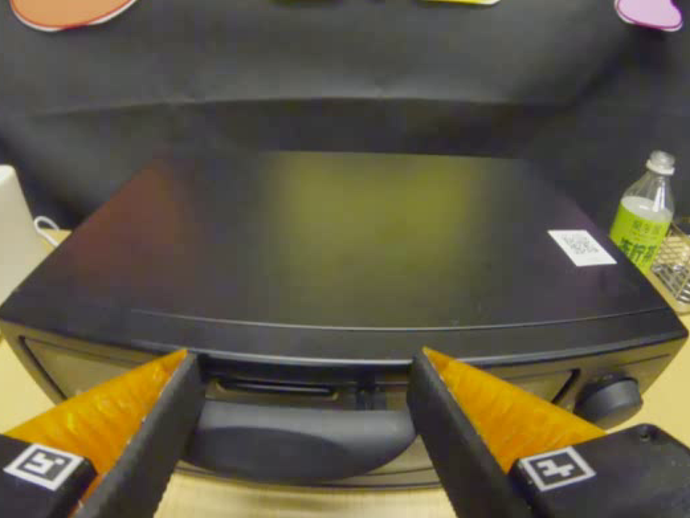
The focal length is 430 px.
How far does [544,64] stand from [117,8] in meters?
0.68

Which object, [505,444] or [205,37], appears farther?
[205,37]

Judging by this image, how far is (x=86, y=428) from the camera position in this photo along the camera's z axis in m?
0.09

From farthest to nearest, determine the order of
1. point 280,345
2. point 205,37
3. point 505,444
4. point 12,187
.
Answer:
point 205,37 > point 12,187 > point 280,345 > point 505,444

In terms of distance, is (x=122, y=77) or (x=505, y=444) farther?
(x=122, y=77)

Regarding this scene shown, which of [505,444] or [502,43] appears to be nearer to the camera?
[505,444]

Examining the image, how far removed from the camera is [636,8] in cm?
46.9

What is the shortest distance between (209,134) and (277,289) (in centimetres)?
52.0

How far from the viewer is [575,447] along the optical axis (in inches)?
3.06

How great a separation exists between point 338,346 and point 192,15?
1.955ft

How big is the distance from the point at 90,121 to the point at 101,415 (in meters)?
0.67

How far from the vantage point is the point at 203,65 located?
542mm

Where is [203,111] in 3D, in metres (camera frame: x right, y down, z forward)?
(-0.215, -0.251, 0.585)

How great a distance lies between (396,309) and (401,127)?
0.51 m

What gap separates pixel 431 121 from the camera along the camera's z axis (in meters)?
0.61

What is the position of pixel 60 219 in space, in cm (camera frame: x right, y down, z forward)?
(-54.1, -6.6, 68.1)

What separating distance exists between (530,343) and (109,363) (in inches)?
6.54

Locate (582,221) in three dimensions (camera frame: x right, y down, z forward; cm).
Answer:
(14.6, -2.0, 23.3)

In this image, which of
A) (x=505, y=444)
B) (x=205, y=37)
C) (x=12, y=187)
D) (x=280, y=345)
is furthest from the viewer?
(x=205, y=37)

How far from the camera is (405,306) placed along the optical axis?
0.17 meters

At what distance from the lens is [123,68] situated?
53.1cm

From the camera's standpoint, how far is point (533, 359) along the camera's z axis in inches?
5.80

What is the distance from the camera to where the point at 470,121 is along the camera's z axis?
60.9 centimetres
